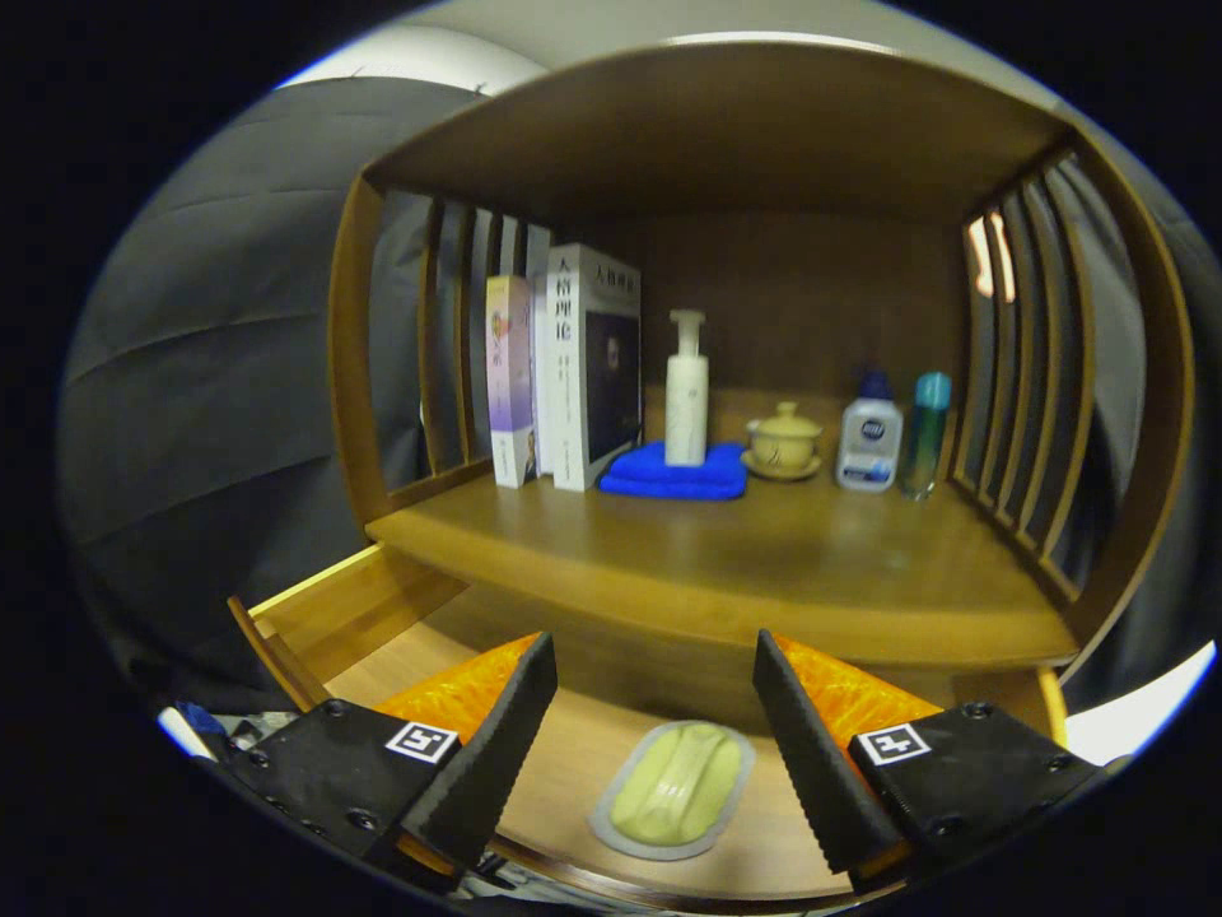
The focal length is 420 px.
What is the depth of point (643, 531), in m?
0.311
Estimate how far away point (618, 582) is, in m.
0.242
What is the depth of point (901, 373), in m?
0.422
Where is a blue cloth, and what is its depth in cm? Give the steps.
Position in the image: (637, 475)
Endpoints: (609, 468), (747, 472)
Span in the image = sqrt((747 - 609)^2 + (472 - 468)^2) = 138 px
Actual span ≈ 12.9 cm
Distance from the camera = focal length * actual span / span in the image = 420 * 12.9 / 138 = 39.3 cm
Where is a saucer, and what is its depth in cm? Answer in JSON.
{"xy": [801, 473], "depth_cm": 41.4}
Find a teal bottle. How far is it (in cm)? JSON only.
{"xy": [931, 403], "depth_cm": 34.0}
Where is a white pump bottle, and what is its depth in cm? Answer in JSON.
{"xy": [688, 364], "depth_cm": 40.5}
